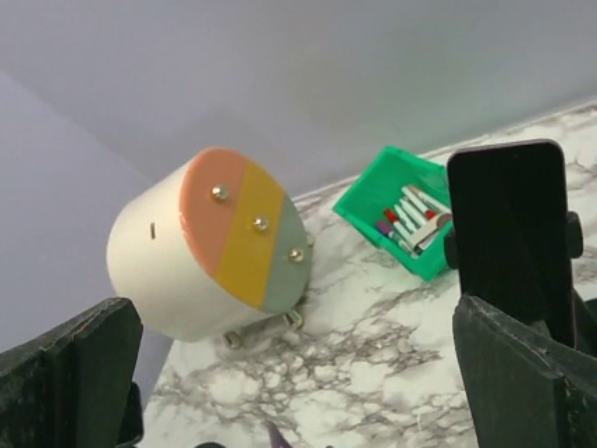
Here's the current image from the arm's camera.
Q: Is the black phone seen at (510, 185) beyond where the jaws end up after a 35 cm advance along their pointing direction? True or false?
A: false
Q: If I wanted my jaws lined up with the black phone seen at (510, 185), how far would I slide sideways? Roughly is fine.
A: 13 cm right
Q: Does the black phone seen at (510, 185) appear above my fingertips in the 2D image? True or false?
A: true
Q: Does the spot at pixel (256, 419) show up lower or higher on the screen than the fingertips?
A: lower
